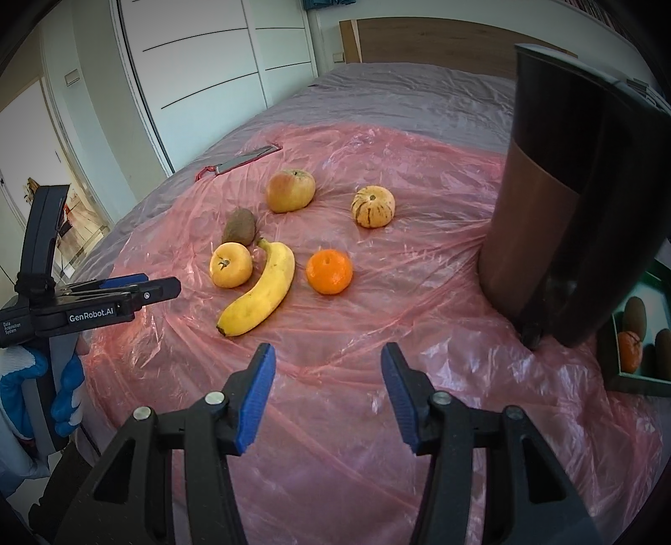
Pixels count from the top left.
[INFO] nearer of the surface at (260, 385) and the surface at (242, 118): surface at (260, 385)
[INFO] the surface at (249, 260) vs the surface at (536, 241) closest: surface at (536, 241)
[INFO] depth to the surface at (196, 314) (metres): 0.253
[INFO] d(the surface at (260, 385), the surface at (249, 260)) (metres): 0.213
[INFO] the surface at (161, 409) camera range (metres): 0.180
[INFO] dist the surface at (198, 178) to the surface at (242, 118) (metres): 0.835
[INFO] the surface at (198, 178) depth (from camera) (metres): 0.523
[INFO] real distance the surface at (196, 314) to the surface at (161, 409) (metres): 0.110
